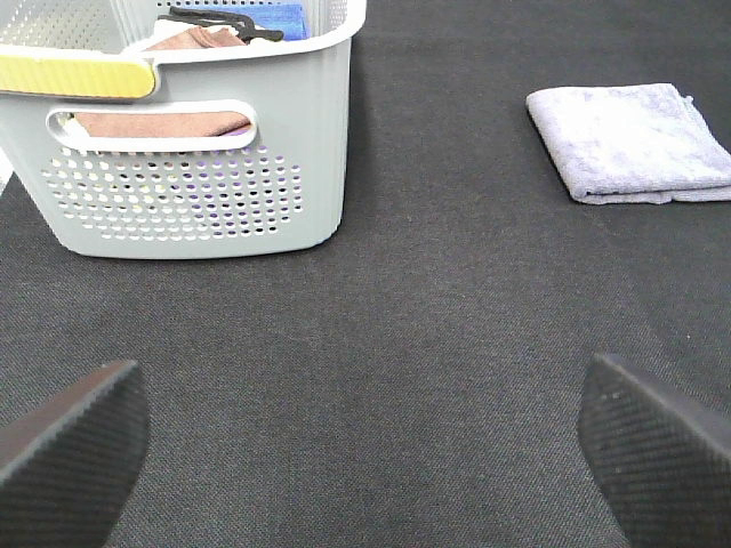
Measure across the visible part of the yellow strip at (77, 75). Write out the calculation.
True size ≈ 1.9 cm
Edge pixels: (77, 59), (77, 96)
Size in the image = 96 − 59 = 37 px
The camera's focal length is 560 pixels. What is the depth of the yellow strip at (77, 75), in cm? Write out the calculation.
Distance from the camera = focal length × true size ÷ size in the image = 560 × 1.9 ÷ 37 = 28.8 cm
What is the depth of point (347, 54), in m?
0.33
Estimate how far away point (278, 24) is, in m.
0.57
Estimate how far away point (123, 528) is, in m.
0.32
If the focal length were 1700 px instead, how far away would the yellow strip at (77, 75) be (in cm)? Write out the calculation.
Distance from the camera = focal length × true size ÷ size in the image = 1700 × 1.9 ÷ 37 = 87.3 cm
